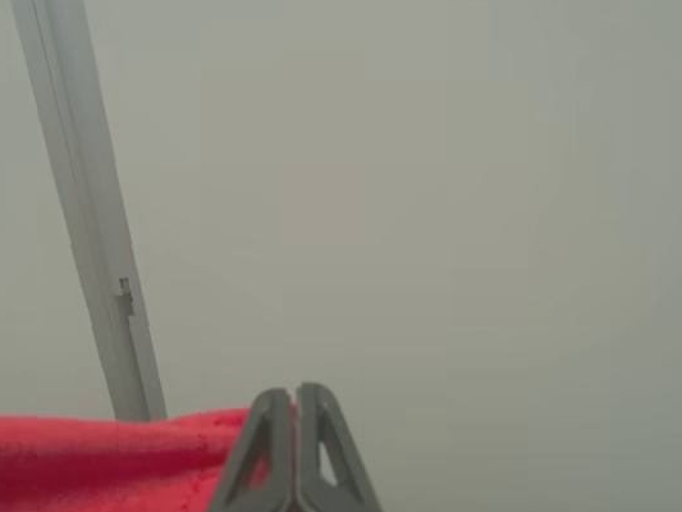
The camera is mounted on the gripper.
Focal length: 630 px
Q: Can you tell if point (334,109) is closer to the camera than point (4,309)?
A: yes
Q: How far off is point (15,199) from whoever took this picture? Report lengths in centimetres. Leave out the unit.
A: 54.4
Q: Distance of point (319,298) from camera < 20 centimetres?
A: no
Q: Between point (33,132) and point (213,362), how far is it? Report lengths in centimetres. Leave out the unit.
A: 24.7
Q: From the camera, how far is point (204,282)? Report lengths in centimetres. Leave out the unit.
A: 53.2
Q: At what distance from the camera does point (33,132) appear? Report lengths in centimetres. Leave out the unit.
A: 52.9
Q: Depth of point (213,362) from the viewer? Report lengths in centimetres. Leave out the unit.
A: 55.0
